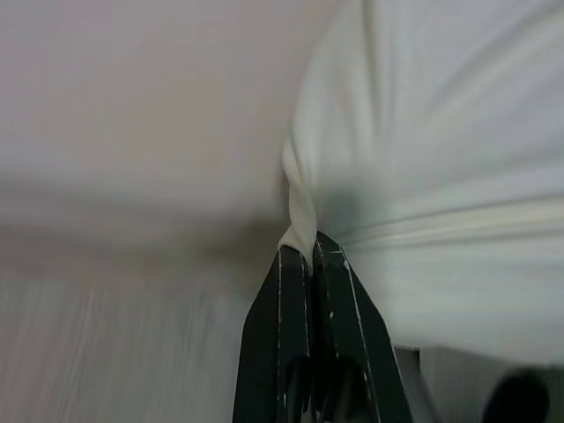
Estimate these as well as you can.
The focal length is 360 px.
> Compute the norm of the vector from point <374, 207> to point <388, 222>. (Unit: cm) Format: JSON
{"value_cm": 0.6}
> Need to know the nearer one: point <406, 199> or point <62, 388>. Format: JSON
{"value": "point <406, 199>"}
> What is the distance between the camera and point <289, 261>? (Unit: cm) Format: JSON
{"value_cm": 8.5}
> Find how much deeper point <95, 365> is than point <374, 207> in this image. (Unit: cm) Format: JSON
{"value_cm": 38.6}
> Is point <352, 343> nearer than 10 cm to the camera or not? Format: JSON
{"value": true}
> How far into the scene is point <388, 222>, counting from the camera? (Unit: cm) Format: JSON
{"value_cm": 11.4}
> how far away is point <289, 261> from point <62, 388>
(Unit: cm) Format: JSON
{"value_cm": 55.6}
